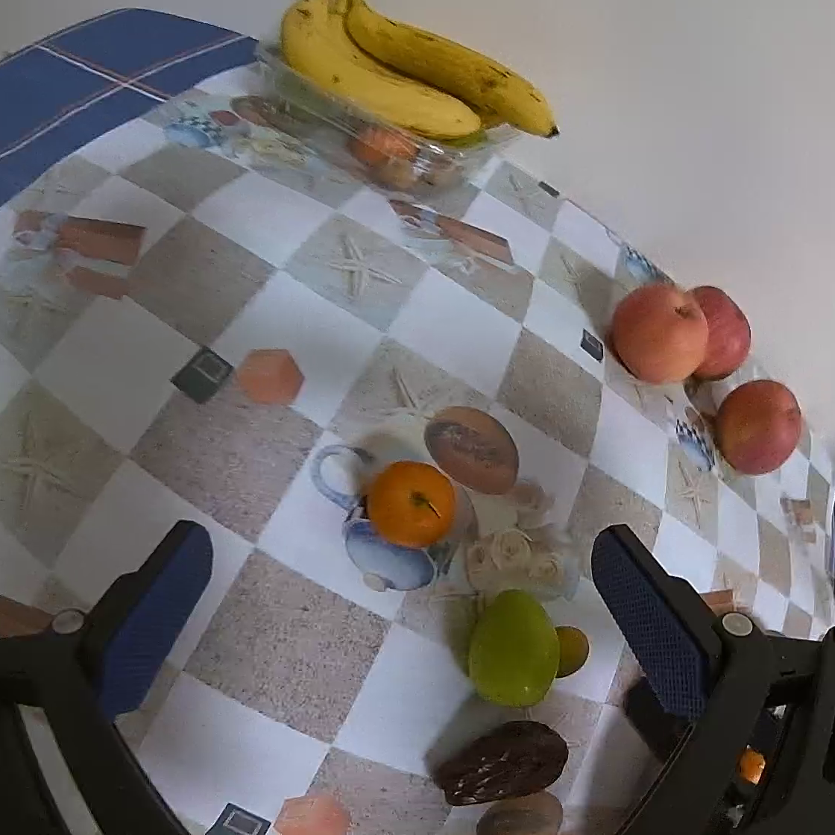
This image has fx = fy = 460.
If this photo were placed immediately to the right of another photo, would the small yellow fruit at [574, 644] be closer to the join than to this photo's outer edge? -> no
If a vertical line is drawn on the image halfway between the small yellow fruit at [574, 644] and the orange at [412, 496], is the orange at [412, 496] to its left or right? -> left
